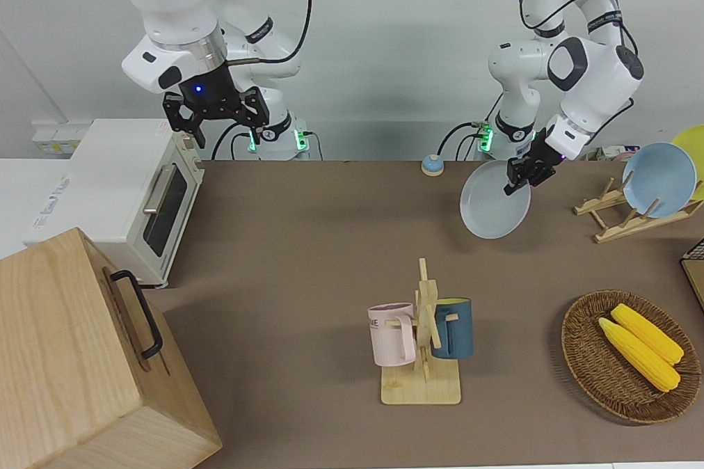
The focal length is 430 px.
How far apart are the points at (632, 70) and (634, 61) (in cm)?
2.6
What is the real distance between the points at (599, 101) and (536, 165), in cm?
18.1
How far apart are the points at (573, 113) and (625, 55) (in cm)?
12.1
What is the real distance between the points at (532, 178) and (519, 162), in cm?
6.7
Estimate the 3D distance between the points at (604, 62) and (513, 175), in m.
0.267
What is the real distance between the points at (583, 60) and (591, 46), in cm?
3.5
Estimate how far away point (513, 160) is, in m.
0.898
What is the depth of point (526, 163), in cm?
89.1
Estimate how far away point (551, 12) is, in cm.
108.7
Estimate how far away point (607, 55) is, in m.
0.743
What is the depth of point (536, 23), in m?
1.113
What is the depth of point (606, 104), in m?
0.758
